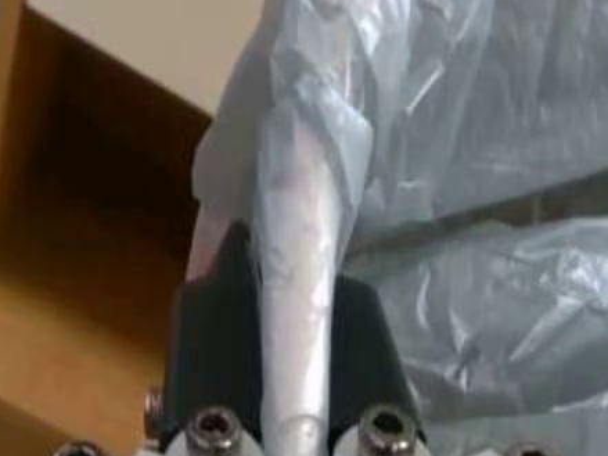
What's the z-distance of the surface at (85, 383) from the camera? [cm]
45.4
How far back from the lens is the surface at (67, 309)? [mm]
484
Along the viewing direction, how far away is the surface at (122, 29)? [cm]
30.5
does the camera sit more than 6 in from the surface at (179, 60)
yes
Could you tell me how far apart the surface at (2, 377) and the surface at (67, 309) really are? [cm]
7.4
